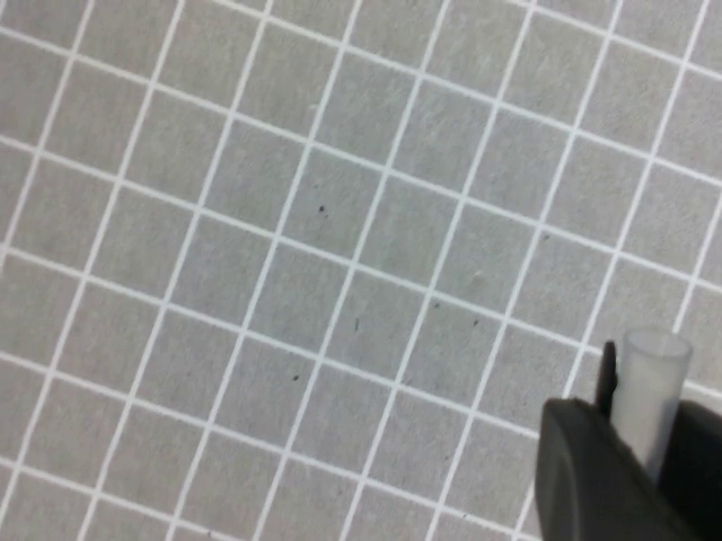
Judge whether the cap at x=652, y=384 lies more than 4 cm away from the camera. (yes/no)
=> Yes.
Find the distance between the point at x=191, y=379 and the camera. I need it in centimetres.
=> 31.4
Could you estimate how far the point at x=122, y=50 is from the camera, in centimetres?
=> 31.7
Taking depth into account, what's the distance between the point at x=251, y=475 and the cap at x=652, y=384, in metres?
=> 0.247
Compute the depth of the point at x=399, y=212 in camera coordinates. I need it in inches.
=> 12.5
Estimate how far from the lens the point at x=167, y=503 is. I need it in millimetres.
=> 313
